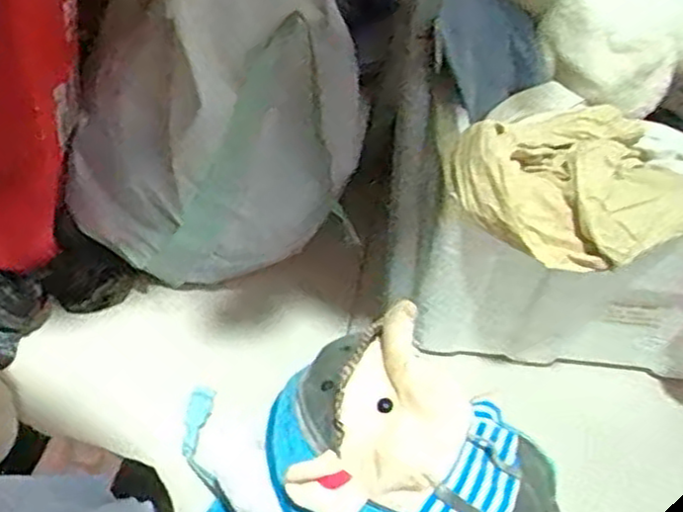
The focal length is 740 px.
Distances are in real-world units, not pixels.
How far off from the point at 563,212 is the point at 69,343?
535 millimetres

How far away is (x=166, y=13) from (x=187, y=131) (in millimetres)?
112

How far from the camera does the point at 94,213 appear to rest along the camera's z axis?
31.50 inches

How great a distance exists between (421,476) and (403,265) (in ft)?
0.860

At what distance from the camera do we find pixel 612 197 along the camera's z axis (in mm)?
670

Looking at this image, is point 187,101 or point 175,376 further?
point 175,376

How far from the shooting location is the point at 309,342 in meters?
0.827

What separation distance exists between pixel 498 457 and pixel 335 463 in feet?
0.484

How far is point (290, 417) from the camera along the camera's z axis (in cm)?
62.1

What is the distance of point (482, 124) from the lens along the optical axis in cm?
70.1

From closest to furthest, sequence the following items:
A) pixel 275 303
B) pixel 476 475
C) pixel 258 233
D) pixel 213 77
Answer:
pixel 476 475 < pixel 213 77 < pixel 258 233 < pixel 275 303

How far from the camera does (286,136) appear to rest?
0.742 m

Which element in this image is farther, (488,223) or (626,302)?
(626,302)

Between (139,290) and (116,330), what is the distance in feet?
0.184

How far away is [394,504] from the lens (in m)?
0.575

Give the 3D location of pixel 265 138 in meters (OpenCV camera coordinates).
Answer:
(-0.075, -0.115, 0.731)

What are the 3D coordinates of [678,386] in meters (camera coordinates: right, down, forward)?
(0.391, 0.152, 0.884)

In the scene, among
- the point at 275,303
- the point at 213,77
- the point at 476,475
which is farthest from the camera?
the point at 275,303

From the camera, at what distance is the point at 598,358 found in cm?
85.7

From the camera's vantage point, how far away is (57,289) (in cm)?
82.0

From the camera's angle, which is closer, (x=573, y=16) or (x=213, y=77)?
(x=213, y=77)

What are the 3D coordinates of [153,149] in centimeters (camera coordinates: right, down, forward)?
(-19.0, -10.7, 74.5)

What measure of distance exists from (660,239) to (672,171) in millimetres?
107
